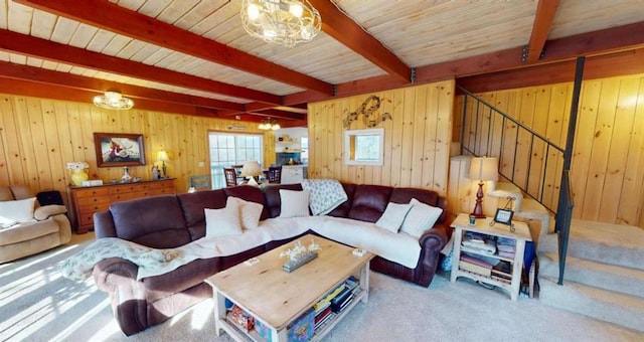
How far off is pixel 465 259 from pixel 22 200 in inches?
223

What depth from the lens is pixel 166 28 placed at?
5.96 ft

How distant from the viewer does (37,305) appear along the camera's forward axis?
6.89 ft

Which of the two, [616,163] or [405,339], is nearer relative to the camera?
[405,339]

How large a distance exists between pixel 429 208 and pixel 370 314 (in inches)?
52.1

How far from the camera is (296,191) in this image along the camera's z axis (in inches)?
141

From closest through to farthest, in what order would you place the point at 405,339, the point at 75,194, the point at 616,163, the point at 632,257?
the point at 405,339 < the point at 632,257 < the point at 616,163 < the point at 75,194

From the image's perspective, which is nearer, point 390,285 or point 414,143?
point 390,285

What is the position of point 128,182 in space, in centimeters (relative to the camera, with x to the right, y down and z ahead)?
(-364, 22, 436)

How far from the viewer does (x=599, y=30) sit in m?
1.97

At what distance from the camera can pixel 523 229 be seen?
2295 mm

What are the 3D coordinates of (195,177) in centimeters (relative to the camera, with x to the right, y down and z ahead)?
(-310, 16, 569)

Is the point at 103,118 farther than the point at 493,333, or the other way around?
the point at 103,118

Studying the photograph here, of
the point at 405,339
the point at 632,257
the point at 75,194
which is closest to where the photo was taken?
the point at 405,339

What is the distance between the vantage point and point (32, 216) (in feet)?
10.3

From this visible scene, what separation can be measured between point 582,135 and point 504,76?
3.87 ft

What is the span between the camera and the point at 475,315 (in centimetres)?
199

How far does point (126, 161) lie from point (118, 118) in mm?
852

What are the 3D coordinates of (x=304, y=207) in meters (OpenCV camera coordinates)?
(-0.26, 0.55, 3.46)

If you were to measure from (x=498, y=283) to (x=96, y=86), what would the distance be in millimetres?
5468

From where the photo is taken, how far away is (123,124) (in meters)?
4.61

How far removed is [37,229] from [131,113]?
2561 millimetres

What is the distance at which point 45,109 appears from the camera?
3.80 m
